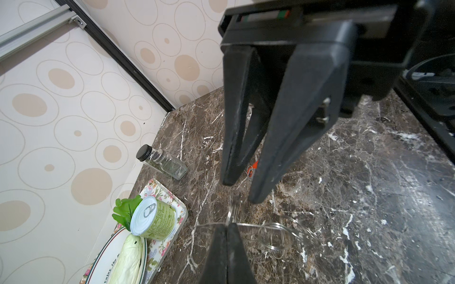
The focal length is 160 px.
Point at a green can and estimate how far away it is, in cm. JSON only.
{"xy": [152, 224], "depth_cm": 31.5}
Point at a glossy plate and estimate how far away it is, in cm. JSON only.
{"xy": [108, 251], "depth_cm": 39.8}
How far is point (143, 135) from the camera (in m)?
0.676
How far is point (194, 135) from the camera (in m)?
0.523
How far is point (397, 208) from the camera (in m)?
0.195
